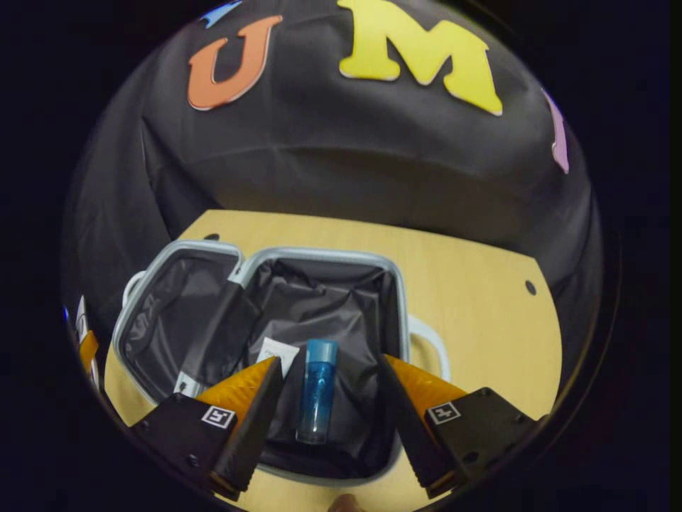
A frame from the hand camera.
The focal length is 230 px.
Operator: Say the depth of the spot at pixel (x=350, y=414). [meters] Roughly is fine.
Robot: About 0.21 meters
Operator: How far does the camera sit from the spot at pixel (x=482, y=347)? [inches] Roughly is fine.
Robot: About 12 inches
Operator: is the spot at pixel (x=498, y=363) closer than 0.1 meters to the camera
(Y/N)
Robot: N
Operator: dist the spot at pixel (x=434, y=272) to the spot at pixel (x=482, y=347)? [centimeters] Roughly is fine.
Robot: About 20 centimeters
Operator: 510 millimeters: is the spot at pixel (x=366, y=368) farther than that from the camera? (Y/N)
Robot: N
